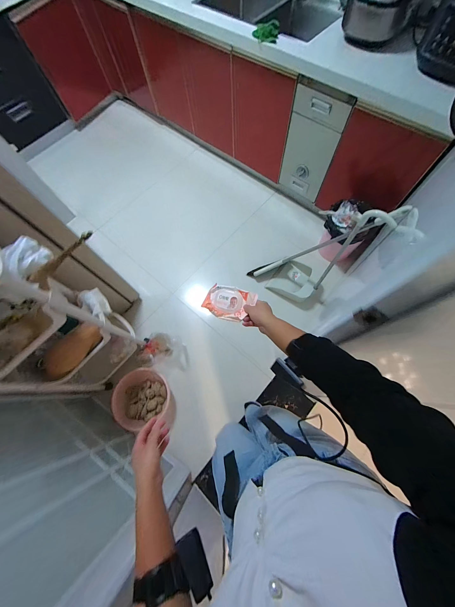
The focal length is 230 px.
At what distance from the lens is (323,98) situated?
1012mm

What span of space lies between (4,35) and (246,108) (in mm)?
1547

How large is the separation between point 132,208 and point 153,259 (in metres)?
0.667

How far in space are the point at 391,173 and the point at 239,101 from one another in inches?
36.67

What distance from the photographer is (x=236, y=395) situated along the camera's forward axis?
1240 millimetres

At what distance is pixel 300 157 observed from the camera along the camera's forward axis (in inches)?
50.83

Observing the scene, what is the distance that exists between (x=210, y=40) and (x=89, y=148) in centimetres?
132.6

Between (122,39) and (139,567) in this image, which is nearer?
(139,567)

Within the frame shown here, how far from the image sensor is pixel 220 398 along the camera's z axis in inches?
48.84

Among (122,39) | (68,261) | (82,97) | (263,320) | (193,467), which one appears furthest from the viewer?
(82,97)

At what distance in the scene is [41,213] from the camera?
770 mm

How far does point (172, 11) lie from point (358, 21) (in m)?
0.864

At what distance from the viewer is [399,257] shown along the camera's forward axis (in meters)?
1.010

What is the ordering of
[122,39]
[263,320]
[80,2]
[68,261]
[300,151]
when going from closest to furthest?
1. [263,320]
2. [68,261]
3. [300,151]
4. [80,2]
5. [122,39]

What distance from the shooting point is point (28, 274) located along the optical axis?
625 millimetres

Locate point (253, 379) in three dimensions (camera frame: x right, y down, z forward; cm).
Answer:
(13.7, 40.9, 124.7)

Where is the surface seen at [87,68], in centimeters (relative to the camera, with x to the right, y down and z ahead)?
(-103.1, -173.2, 171.2)

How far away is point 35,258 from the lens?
639 millimetres

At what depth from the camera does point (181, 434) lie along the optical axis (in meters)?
1.200

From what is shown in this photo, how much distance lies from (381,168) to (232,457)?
158.0cm

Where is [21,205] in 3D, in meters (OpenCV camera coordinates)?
(-0.625, -0.297, 0.703)

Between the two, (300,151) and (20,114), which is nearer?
(300,151)

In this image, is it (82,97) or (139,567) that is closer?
(139,567)
